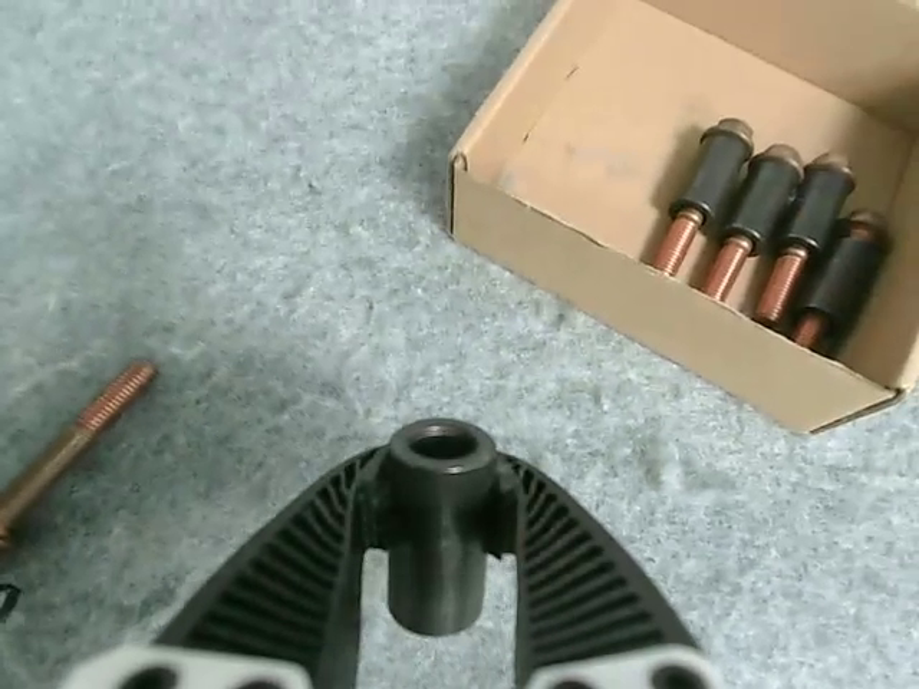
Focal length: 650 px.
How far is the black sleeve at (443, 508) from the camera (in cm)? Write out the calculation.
True size: about 4.1 cm
Opposite edges: (439, 636), (446, 420)
Apparent size = sqrt((446 - 439)^2 + (636 - 420)^2) = 216 px
Depth = focal length * true size / apparent size = 650 * 4.1 / 216 = 12.3 cm
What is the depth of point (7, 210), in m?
0.24
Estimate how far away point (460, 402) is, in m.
0.23
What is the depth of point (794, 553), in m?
0.21
